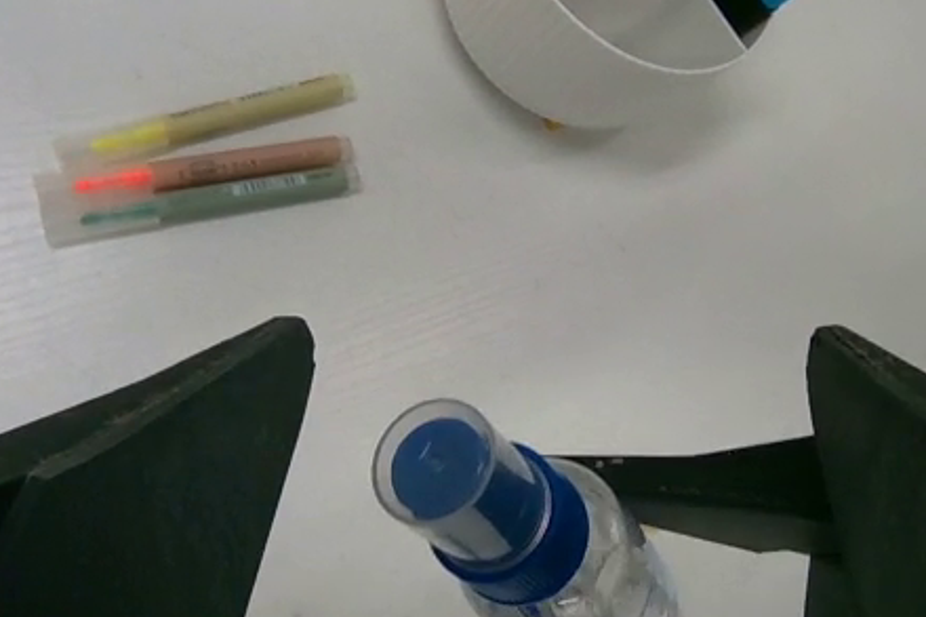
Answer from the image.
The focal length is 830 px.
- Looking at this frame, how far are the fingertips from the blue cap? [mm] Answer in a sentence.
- Distance from the claw tips to the blue cap is estimated at 35 millimeters.
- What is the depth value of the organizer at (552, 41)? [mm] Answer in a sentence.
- The depth at the organizer is 342 millimeters.
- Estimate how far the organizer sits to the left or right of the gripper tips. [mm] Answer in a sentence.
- To be in line with the organizer, the fingertips should slide 9 millimeters left.
